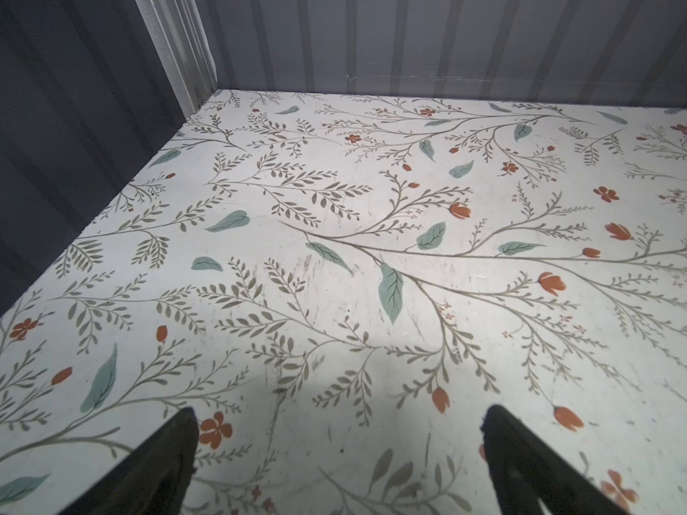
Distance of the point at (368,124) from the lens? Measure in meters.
0.301 meters, roughly.
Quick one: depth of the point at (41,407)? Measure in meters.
0.143 meters from the camera.
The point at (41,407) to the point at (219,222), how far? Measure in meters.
Roughly 0.135 meters.
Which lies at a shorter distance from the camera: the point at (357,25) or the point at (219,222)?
The point at (219,222) is closer.
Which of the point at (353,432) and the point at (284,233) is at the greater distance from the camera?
The point at (284,233), it's more distant.
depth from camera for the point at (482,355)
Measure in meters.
It's about 0.153 meters away.
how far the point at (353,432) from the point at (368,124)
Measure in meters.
Roughly 0.266 meters.
